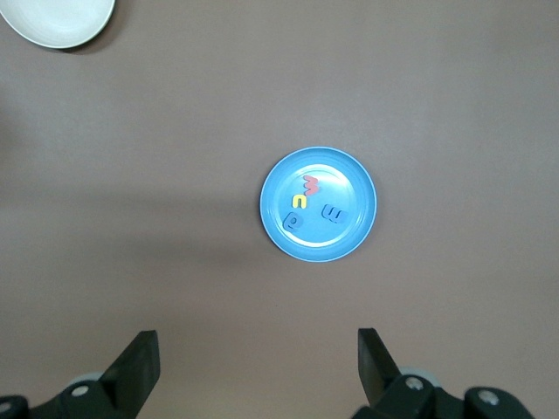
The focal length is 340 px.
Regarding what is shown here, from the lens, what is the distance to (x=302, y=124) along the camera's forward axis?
1.897ft

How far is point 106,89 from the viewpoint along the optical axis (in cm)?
57.4

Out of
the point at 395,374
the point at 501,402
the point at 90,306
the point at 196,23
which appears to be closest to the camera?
the point at 501,402

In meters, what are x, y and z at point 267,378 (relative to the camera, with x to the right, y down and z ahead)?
(-0.026, 0.317, 0.635)

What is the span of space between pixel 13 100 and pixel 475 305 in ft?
2.94

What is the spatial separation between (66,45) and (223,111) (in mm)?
272

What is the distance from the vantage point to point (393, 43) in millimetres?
559

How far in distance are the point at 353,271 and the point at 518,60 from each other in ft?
1.48

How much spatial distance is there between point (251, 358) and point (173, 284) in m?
0.20

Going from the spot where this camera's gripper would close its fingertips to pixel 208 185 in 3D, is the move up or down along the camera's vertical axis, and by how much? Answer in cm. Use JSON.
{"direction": "up", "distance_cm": 10.4}

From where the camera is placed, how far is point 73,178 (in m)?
0.59

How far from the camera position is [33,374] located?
63.4 centimetres

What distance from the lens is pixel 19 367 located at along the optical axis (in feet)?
2.08

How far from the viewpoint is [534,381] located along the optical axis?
632 millimetres

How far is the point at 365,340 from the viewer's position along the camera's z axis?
5.39 inches

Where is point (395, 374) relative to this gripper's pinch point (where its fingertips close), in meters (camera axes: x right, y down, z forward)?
(0.049, -0.004, -0.051)

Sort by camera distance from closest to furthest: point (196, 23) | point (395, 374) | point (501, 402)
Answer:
point (501, 402)
point (395, 374)
point (196, 23)

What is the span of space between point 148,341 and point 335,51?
1.808 feet

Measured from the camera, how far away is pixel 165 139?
0.58m

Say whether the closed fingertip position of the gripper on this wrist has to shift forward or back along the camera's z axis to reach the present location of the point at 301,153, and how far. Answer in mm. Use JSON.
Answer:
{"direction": "forward", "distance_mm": 405}

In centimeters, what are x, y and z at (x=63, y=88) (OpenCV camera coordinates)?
(-37.5, -21.0, 57.5)

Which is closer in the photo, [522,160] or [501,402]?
[501,402]

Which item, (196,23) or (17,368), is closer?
(196,23)

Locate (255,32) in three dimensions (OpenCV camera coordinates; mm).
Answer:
(-43, -297, 560)

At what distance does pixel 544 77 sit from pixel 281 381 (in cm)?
70.6

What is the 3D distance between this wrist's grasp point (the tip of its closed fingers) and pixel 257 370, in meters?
0.53

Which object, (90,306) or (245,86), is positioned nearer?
(245,86)
